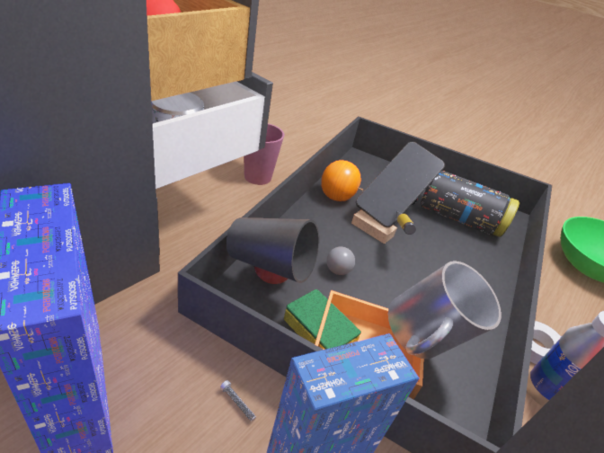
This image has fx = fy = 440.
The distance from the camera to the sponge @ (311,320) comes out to 55.6 cm.
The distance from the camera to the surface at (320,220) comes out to 77.2 cm.
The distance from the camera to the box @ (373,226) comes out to 75.1 cm.
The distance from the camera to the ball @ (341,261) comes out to 64.7 cm.
